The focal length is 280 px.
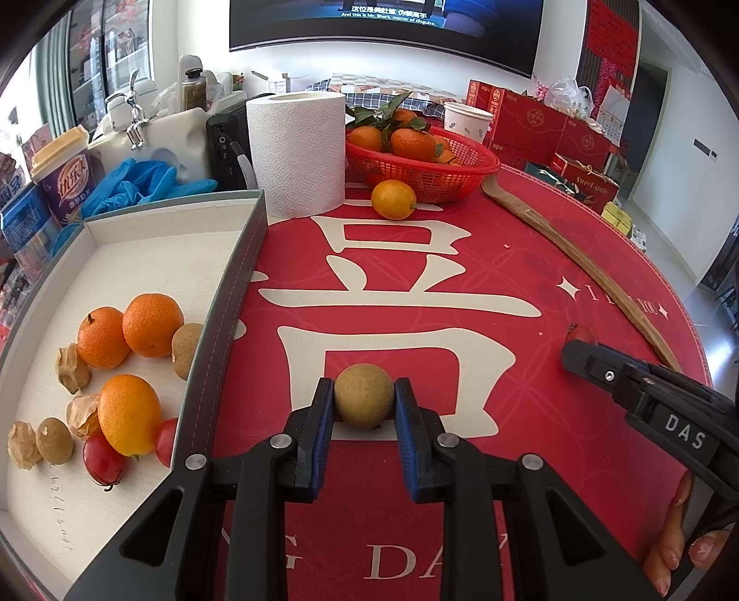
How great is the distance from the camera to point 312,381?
0.133 meters

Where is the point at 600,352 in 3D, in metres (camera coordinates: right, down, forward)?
(0.126, 0.019, 0.110)

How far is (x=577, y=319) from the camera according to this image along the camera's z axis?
6.74 inches

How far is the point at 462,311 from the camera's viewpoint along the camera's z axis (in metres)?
0.167

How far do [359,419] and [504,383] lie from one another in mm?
84

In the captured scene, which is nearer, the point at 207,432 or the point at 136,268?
the point at 207,432

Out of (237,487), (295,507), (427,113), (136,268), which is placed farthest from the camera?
(427,113)

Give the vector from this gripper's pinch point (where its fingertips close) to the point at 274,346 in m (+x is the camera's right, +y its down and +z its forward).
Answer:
(-0.046, -0.018, 0.013)

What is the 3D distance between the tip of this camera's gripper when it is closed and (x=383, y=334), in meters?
0.036

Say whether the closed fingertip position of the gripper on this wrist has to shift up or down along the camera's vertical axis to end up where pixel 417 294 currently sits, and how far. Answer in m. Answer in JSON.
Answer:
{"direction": "up", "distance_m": 0.048}

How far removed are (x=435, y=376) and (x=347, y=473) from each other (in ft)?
0.213

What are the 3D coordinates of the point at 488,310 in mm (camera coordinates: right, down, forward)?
(81, -3, 169)

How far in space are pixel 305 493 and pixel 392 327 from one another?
10.6cm

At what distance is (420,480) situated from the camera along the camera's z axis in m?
0.066

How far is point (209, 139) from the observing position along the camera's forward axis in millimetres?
196

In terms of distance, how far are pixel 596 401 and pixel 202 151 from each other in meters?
0.371

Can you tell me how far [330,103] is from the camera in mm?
160

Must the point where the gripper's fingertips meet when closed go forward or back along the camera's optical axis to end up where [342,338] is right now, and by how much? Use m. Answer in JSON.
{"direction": "forward", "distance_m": 0.019}

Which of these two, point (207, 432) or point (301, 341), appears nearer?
point (207, 432)

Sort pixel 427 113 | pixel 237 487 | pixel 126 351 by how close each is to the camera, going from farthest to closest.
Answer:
1. pixel 427 113
2. pixel 126 351
3. pixel 237 487

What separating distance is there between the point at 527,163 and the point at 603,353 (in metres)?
1.347

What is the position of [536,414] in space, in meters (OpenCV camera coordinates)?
(0.093, 0.053, 0.125)

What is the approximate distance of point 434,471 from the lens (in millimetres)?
69

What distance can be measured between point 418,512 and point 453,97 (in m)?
1.765

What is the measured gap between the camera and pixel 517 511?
5.3cm

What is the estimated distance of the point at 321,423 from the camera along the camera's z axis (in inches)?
3.47
